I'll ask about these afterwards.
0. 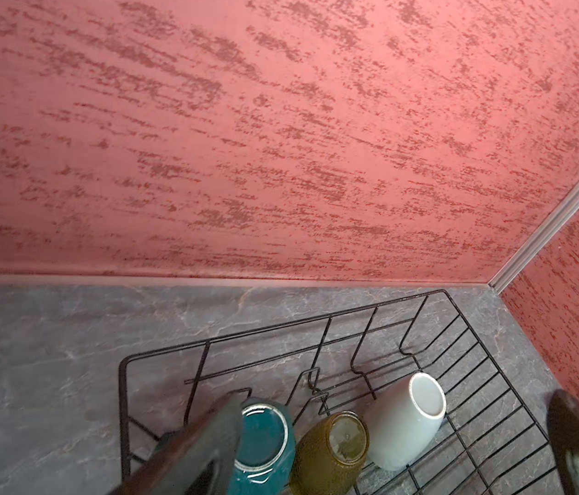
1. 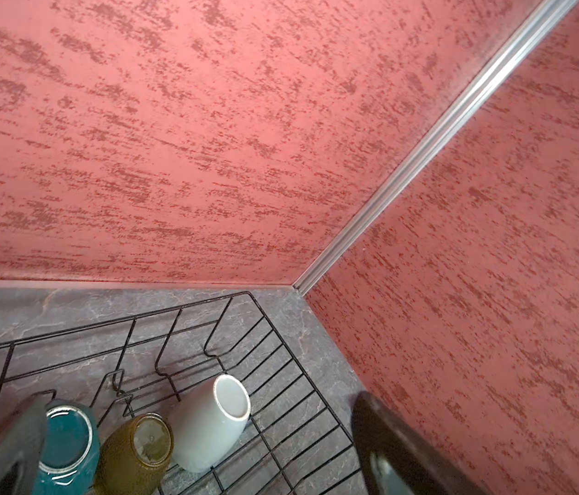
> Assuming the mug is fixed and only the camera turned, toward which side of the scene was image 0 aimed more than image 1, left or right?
left
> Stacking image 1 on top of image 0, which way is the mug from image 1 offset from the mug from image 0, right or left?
left
